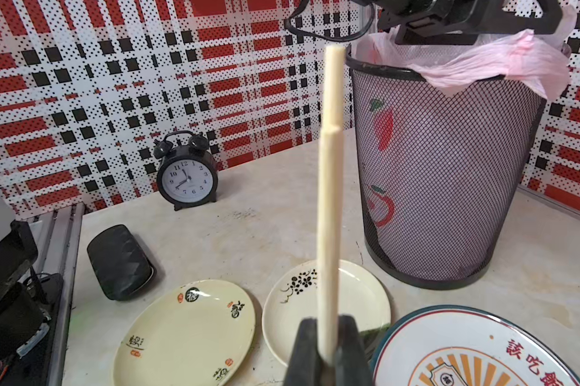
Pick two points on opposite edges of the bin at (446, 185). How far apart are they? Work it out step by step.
Real size ≈ 18.2 cm
Opposite edges: (359, 178), (516, 187)
Size in the image = √((516 - 359)² + (187 - 178)²) = 157 px
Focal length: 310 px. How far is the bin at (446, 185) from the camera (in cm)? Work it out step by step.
Depth = focal length · real size / size in the image = 310 · 18.2 / 157 = 35.9 cm
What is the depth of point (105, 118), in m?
0.60
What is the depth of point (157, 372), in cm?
33.0
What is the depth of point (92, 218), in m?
0.58
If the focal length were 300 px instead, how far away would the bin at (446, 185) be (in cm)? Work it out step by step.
Depth = focal length · real size / size in the image = 300 · 18.2 / 157 = 34.8 cm
